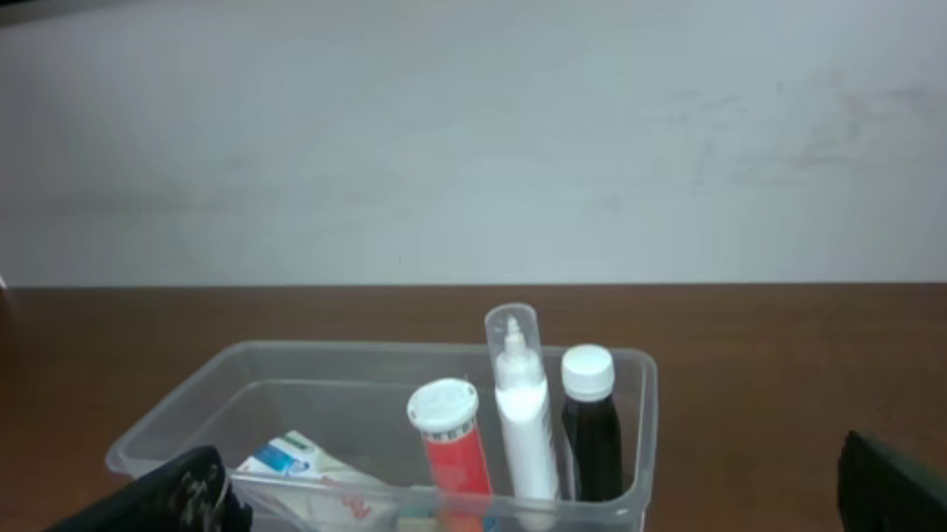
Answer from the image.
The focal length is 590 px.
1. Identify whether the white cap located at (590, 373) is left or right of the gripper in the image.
The white cap located at (590, 373)? right.
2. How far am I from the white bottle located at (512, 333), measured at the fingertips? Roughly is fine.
Looks like 25 centimetres.
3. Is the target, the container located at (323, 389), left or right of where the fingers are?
From what I can see, left.
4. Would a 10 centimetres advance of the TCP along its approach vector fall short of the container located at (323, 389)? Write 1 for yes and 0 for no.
1
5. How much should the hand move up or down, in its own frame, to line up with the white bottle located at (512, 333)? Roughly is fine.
It's 11 centimetres down in the gripper's frame.
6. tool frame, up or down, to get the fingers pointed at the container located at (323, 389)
Move down.
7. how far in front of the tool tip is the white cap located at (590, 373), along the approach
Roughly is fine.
Approximately 20 centimetres.
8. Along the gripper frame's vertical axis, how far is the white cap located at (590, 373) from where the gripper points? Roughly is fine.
Shift 12 centimetres down.
